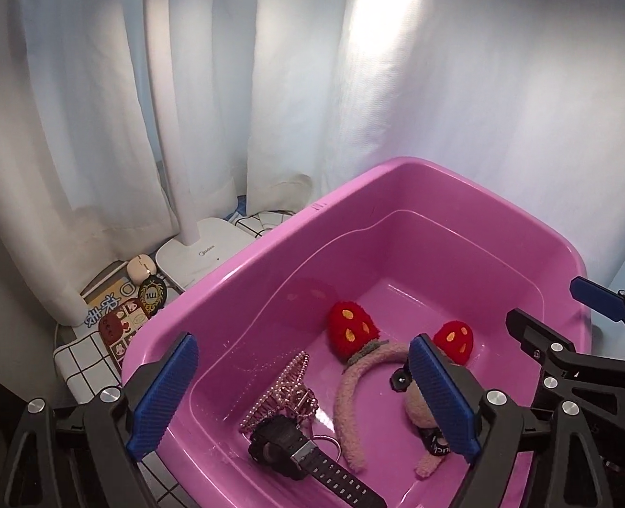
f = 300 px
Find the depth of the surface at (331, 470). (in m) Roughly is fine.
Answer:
~0.19 meters.
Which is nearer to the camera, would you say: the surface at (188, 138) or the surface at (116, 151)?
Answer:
The surface at (116, 151).
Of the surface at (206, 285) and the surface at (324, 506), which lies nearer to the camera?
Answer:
The surface at (206, 285).
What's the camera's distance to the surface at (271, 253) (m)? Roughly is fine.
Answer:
~0.20 meters.
